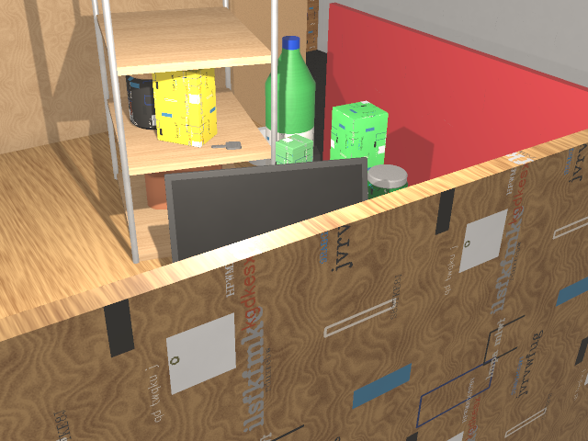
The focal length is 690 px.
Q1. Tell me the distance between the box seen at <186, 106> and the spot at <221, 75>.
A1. Around 63.5 cm, point to point.

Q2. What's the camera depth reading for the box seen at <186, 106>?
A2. 108.7 cm from the camera.

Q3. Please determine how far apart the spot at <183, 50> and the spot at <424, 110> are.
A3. That's roughly 74.1 cm.

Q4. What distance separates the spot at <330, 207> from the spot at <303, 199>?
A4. Roughly 4.4 cm.

